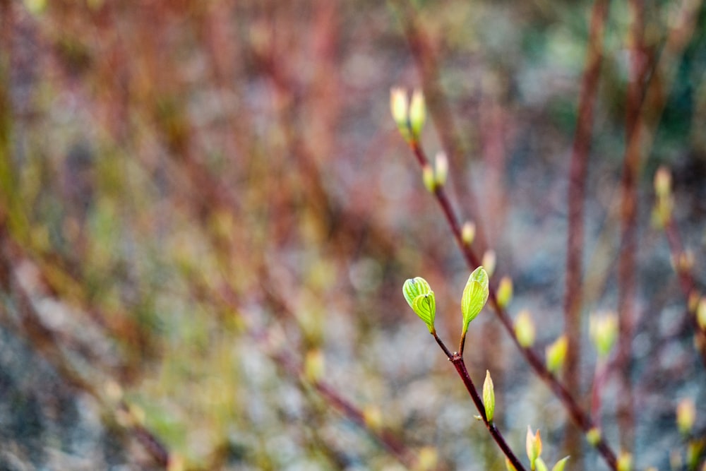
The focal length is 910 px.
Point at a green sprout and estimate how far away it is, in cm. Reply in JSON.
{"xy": [473, 299], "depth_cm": 27.4}
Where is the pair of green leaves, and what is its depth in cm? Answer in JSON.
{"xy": [428, 301], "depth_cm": 27.5}
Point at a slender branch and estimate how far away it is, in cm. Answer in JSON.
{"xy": [478, 400], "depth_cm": 28.6}
